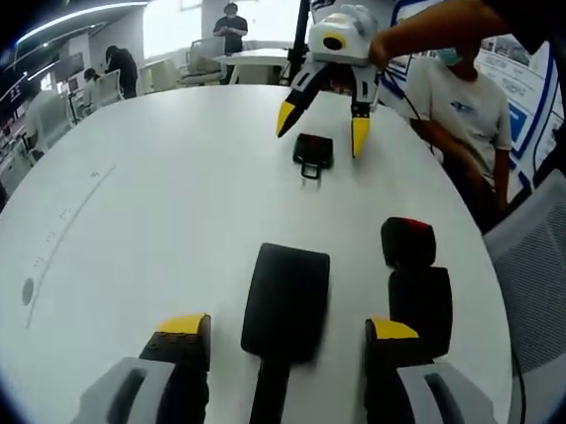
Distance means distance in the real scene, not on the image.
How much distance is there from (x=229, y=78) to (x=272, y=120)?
1.945 meters

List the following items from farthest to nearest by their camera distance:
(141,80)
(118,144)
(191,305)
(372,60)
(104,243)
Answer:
1. (141,80)
2. (118,144)
3. (372,60)
4. (104,243)
5. (191,305)

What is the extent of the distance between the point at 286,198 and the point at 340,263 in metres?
0.087

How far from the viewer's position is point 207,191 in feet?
0.715

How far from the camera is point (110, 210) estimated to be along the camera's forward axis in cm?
18.9

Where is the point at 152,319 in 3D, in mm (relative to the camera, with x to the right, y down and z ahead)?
(-100, 81, 121)

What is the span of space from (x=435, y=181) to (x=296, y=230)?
0.265 m

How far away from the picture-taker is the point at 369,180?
253 millimetres

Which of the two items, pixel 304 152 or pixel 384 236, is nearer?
pixel 384 236

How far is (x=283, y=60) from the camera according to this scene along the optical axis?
1410mm

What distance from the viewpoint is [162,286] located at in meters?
0.141

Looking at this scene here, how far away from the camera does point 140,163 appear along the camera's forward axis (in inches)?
9.88

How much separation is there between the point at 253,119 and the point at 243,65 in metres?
1.968

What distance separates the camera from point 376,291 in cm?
15.2

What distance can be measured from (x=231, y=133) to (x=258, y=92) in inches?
10.10

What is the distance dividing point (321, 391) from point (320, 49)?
13.89 inches

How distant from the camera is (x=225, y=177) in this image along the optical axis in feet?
0.770

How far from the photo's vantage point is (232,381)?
10.0 cm

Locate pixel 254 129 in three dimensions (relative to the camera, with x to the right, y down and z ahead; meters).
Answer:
(-0.048, -0.137, 0.326)

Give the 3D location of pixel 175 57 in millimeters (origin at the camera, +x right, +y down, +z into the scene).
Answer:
(-1789, -2603, 2455)

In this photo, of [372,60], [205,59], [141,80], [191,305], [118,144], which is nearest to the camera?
[191,305]

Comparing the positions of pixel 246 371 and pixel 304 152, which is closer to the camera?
pixel 246 371

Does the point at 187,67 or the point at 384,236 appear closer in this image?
the point at 384,236
